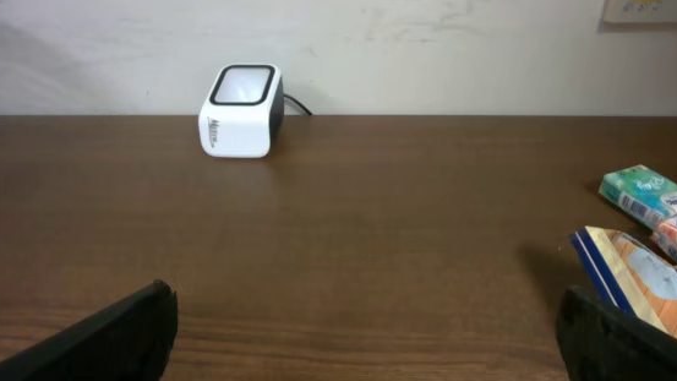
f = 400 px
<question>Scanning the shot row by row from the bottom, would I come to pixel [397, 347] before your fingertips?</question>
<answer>yes</answer>
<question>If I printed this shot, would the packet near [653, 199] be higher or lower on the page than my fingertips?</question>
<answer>higher</answer>
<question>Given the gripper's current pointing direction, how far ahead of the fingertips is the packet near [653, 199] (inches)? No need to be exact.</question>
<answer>10 inches</answer>
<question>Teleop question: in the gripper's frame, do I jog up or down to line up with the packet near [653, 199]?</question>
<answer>down</answer>
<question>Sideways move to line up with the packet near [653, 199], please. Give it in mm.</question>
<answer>274 millimetres to the right</answer>
